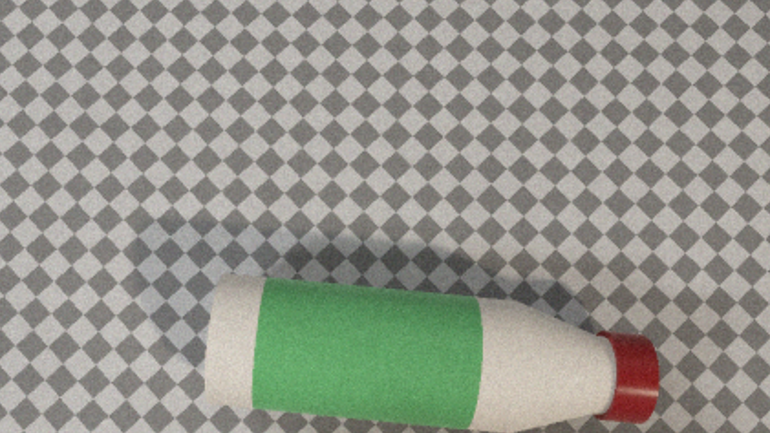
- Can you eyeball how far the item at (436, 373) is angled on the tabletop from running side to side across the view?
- 5 degrees.
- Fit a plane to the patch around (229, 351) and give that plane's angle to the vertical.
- 79 degrees.
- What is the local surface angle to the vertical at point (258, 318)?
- 72 degrees.
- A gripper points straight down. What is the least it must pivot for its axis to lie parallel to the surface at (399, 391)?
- 59 degrees.
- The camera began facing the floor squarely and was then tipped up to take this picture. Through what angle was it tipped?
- 12 degrees.
